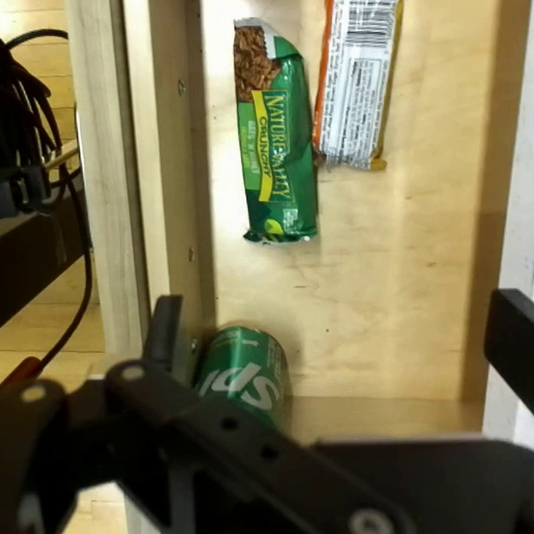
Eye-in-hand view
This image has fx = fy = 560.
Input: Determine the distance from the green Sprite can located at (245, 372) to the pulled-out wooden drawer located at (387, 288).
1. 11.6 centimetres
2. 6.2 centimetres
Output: 1. 11.6 centimetres
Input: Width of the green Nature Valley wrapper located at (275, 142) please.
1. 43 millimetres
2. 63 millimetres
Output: 1. 43 millimetres
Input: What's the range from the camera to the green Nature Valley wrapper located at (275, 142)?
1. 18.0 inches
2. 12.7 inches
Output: 2. 12.7 inches
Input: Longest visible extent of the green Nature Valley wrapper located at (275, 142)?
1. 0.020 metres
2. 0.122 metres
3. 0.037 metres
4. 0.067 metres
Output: 2. 0.122 metres
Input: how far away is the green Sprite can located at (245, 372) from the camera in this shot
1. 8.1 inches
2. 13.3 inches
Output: 2. 13.3 inches
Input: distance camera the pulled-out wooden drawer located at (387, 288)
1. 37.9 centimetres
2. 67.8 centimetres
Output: 1. 37.9 centimetres
